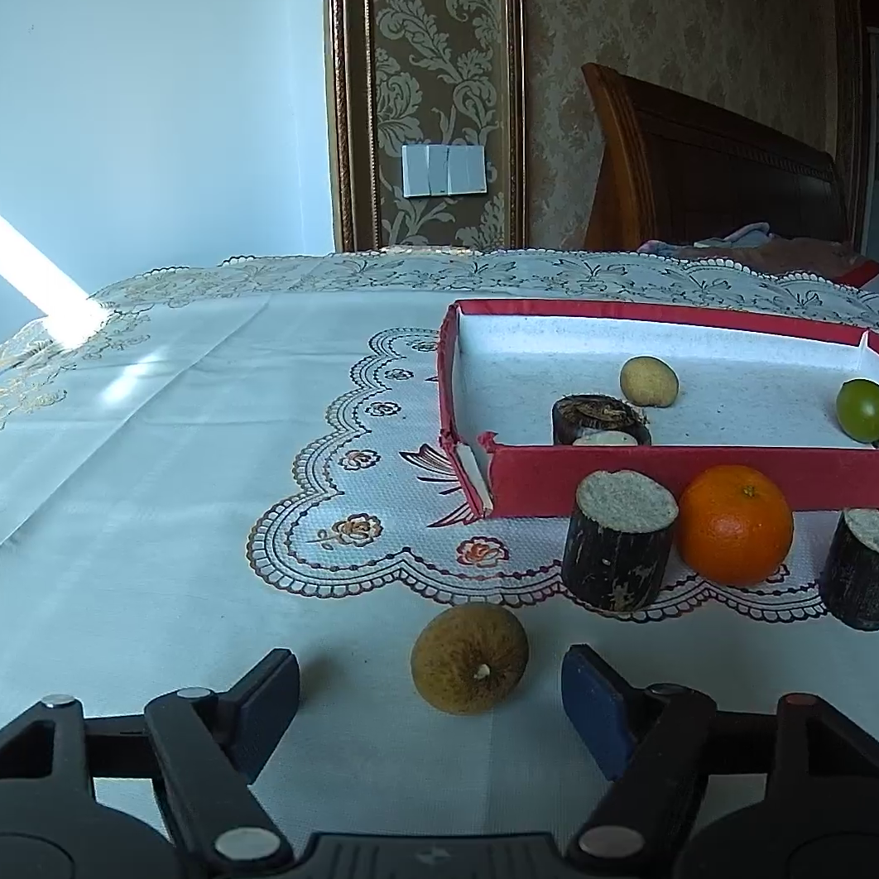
<question>Compare the depth of the wooden headboard and the pale yellow fruit at (x=646, y=378). Which is farther?</question>
<answer>the wooden headboard</answer>
<question>The small brown round fruit at (x=472, y=655) less wide than 6.2 centimetres?</question>
<answer>yes</answer>
<question>For this image, determine the depth of the green tomato at (x=862, y=404). (in centimeters)</question>
<answer>26.4 centimetres</answer>
<question>The wooden headboard at (x=688, y=169) is how far from the pale yellow fruit at (x=646, y=378), in centimeters?</question>
<answer>130.0 centimetres</answer>
